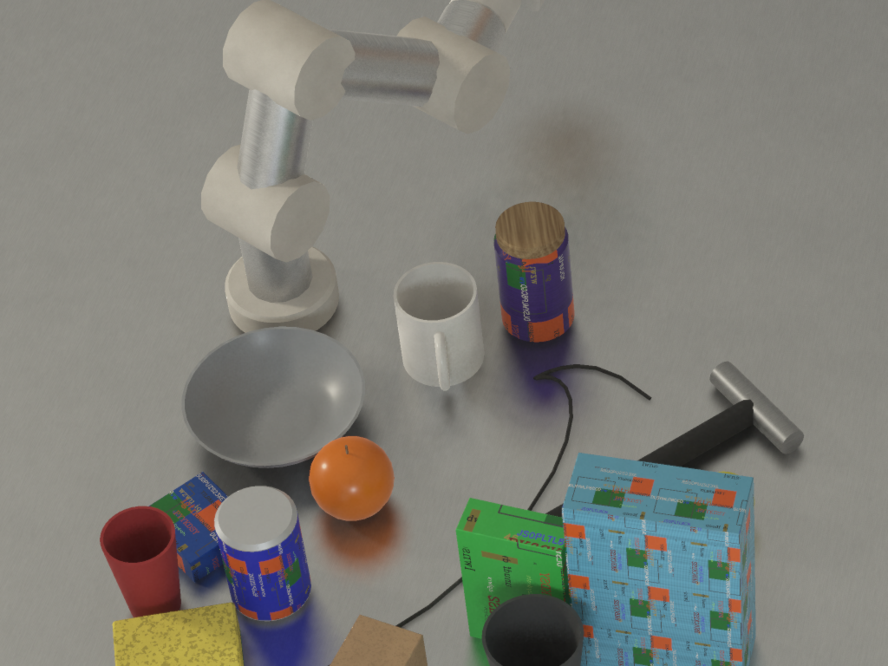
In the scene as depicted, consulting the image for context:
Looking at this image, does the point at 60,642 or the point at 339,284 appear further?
the point at 339,284

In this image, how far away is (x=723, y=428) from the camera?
8.843 ft

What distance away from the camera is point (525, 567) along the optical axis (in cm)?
248.0

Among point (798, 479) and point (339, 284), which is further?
point (339, 284)

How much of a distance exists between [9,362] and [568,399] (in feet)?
1.830

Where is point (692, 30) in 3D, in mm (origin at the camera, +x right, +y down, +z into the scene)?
(266, -324, 3105)

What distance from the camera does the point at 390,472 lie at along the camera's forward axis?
266.2 centimetres

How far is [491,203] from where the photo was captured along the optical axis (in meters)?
2.954

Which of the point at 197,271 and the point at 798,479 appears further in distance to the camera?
the point at 197,271

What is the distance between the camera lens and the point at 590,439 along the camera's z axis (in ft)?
8.955

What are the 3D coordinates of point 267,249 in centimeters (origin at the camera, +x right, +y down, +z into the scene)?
(-16.7, -7.9, 274.8)

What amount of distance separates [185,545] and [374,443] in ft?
0.645

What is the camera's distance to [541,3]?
9.372 feet

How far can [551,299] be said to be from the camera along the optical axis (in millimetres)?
2772

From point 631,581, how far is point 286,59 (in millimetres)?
592

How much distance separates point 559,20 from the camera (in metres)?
3.135

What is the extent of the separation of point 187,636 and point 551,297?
49.3 cm
